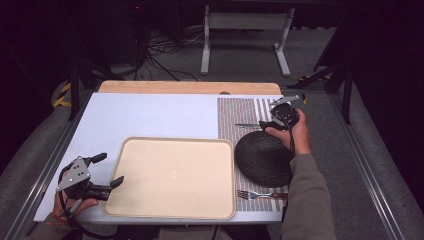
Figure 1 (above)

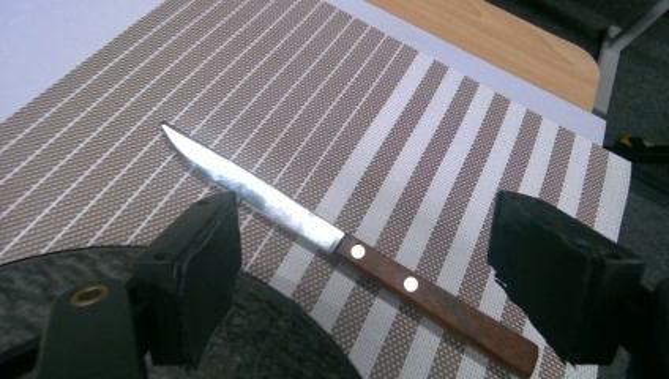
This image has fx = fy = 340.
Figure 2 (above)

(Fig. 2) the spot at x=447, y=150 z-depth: 0.198 m.
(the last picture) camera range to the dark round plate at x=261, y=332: 0.127 m.
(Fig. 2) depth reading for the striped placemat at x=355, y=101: 0.203 m.
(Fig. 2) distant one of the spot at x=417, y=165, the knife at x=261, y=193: The spot at x=417, y=165.
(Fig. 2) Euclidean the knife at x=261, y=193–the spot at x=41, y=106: 0.120 m.
